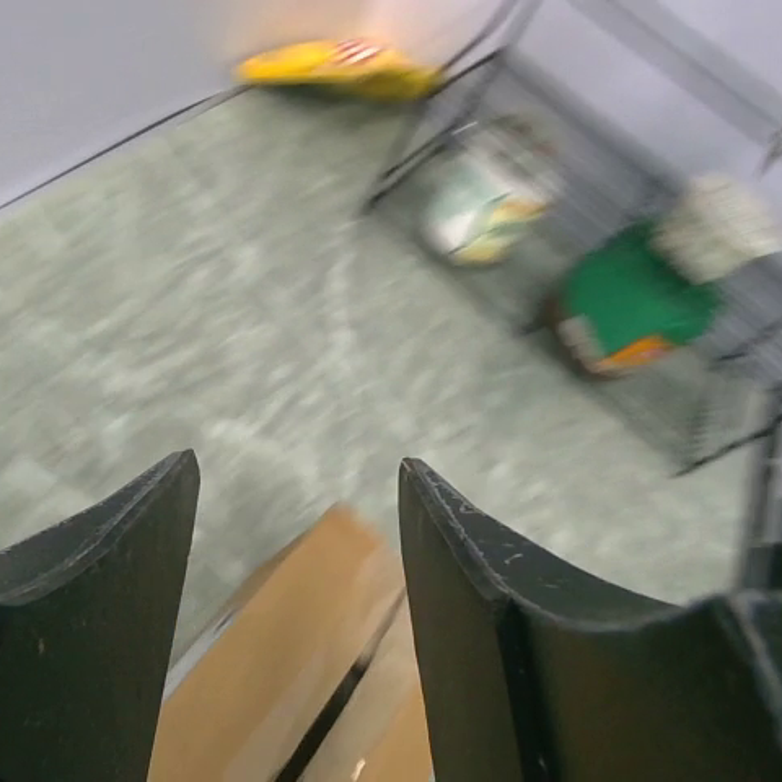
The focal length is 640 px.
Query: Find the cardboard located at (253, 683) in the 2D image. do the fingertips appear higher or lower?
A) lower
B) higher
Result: B
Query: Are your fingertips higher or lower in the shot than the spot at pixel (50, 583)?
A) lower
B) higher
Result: B
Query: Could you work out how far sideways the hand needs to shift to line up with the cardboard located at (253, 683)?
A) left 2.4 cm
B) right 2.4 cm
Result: A
